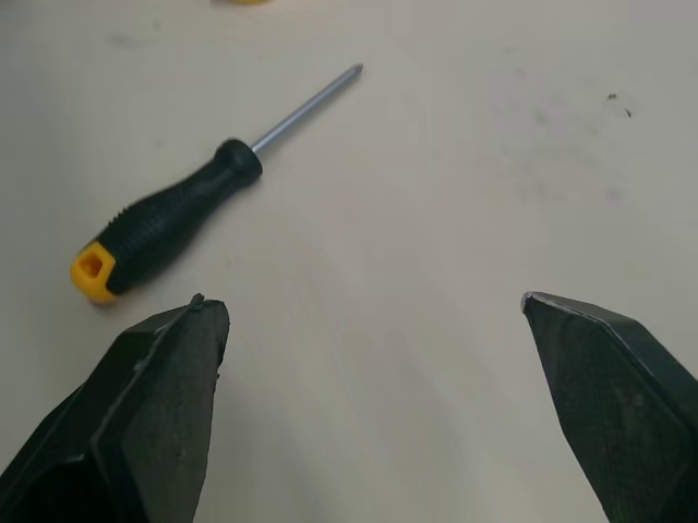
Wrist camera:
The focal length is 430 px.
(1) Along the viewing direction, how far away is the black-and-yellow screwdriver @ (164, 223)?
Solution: About 16.4 cm.
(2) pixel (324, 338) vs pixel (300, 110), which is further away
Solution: It would be pixel (300, 110).
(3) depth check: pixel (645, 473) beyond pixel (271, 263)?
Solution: No
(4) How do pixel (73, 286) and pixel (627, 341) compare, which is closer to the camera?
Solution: Looks like pixel (627, 341).
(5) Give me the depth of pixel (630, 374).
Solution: Pixel (630, 374) sits about 6.3 cm away.
